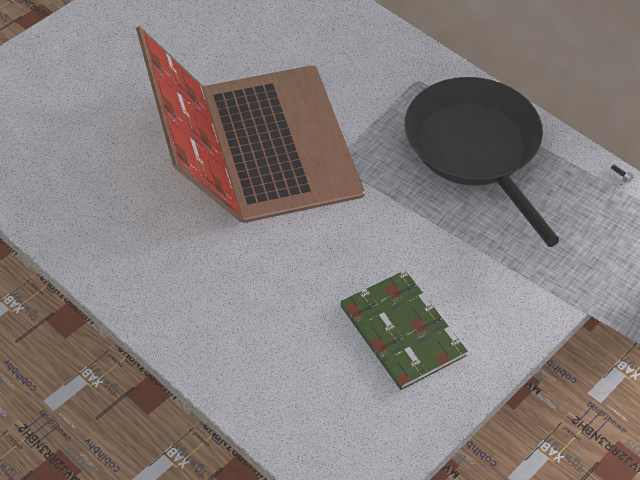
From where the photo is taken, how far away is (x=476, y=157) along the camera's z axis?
211.8cm

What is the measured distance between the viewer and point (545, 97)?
2.712m

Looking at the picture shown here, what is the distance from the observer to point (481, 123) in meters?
2.166

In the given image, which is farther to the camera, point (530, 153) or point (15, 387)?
point (15, 387)

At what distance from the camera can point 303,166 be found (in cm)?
209.3

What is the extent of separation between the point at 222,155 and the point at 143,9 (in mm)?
425

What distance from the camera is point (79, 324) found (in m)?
2.795

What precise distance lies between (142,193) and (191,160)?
0.560 feet

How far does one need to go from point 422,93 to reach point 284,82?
0.837 ft

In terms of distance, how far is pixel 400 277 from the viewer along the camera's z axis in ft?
6.398

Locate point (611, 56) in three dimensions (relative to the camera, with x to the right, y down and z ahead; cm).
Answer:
(59.8, -37.6, 248.9)

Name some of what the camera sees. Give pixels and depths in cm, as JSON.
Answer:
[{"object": "laptop", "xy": [253, 138], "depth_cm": 213.0}, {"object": "book", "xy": [403, 329], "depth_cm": 189.0}]

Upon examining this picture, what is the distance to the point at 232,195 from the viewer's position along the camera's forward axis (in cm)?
203.2

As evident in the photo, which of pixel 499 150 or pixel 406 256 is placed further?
pixel 499 150

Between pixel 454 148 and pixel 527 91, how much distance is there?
26.76 inches

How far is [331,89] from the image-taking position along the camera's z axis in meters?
2.221

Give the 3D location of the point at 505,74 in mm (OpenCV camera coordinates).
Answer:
(422, -377, 2764)

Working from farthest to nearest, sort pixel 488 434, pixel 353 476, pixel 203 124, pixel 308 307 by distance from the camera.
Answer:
pixel 488 434 > pixel 203 124 > pixel 308 307 > pixel 353 476
